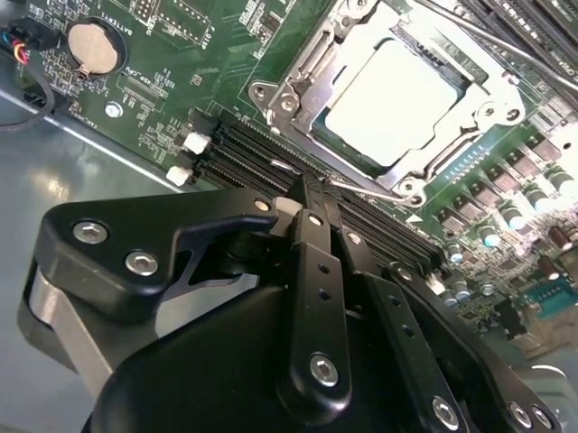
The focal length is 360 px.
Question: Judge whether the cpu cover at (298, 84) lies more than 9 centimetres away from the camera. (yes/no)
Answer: Yes

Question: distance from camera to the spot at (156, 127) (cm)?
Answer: 17 centimetres from the camera.

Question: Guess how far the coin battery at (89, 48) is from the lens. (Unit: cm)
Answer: The depth is 14 centimetres.

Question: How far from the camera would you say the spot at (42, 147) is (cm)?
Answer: 15 centimetres from the camera.

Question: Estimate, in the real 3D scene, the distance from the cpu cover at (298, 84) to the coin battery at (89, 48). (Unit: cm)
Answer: That's roughly 9 centimetres.

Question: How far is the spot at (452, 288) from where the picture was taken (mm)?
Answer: Close to 216 millimetres.

